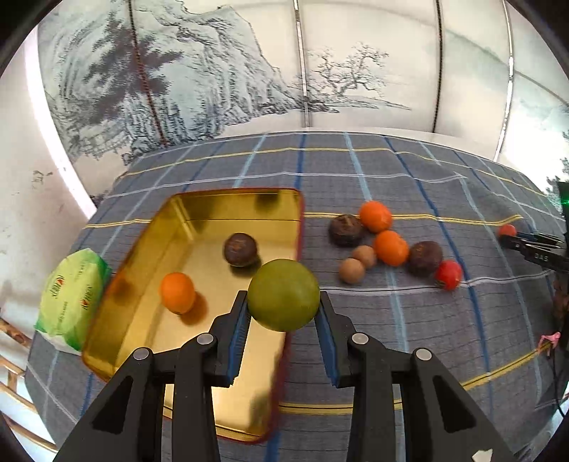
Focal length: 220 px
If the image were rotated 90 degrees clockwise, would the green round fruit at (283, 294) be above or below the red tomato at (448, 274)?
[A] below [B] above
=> B
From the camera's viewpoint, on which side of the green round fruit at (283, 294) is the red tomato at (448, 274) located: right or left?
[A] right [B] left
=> A
